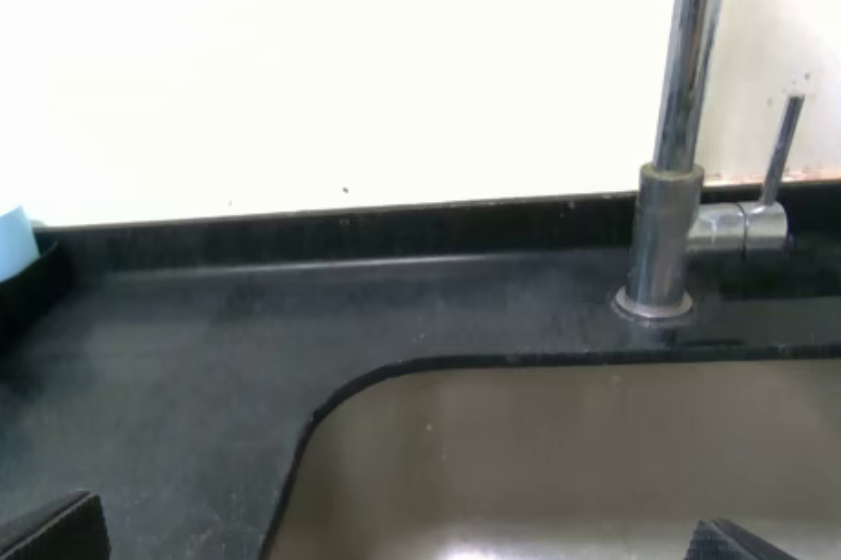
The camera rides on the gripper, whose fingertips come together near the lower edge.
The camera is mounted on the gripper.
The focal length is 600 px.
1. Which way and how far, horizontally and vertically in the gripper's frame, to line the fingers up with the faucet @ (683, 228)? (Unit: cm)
17.3 right; 4.4 down
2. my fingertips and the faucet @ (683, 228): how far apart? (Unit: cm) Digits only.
33.8
